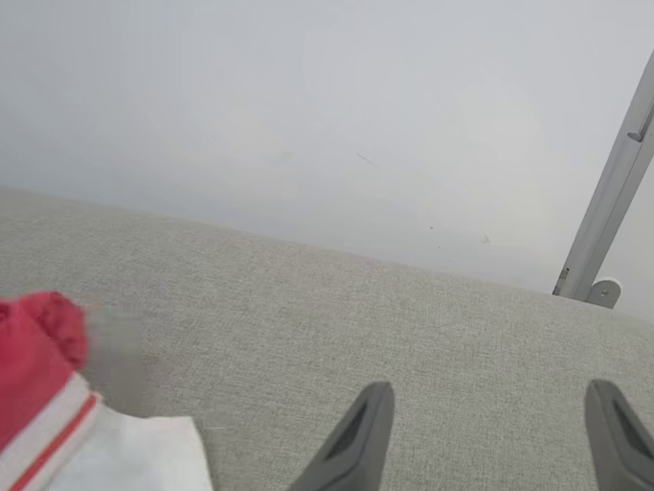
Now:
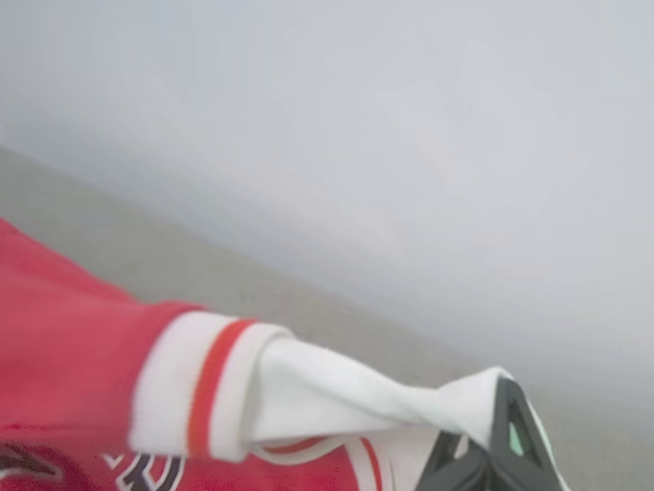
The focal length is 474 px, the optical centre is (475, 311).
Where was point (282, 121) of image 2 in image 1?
[75, 58]
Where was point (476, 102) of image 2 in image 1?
[252, 9]
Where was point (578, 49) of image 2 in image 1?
out of view
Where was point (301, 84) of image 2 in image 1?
[86, 18]
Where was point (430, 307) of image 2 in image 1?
[263, 225]
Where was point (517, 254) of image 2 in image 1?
[326, 151]
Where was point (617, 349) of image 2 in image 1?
[433, 225]
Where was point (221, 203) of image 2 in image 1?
[27, 162]
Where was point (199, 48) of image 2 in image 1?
out of view
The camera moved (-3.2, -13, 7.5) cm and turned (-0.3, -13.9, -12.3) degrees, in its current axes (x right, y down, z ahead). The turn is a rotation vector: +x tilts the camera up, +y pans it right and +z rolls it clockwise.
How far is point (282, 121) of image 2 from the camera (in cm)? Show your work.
Same point in image 1: (75, 58)
Lens distortion: too large to triangulate
Depth: about 40.8 cm
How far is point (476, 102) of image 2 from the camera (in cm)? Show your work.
Same point in image 1: (252, 9)
Lens distortion: too large to triangulate
Depth: about 34.3 cm
